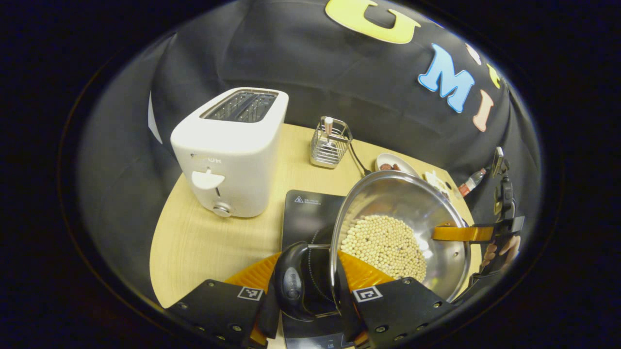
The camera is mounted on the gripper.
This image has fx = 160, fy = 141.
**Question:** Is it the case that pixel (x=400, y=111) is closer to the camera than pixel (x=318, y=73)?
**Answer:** no

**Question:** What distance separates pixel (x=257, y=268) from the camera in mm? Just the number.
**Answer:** 97

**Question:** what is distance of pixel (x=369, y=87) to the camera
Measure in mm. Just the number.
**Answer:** 399

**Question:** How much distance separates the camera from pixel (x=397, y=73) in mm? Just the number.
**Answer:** 342

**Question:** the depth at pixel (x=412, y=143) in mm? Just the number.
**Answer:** 582

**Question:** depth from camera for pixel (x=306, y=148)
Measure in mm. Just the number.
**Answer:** 426

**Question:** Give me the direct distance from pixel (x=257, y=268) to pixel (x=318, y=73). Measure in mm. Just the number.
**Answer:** 511

